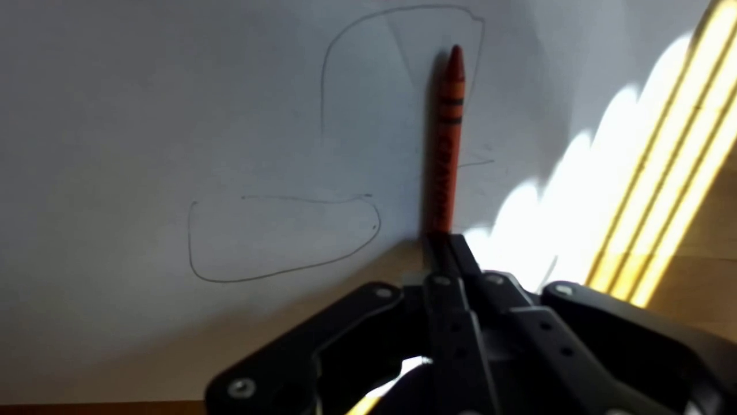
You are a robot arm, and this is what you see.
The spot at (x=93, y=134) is 0.0 cm above the work surface.
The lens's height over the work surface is 14.1 cm.
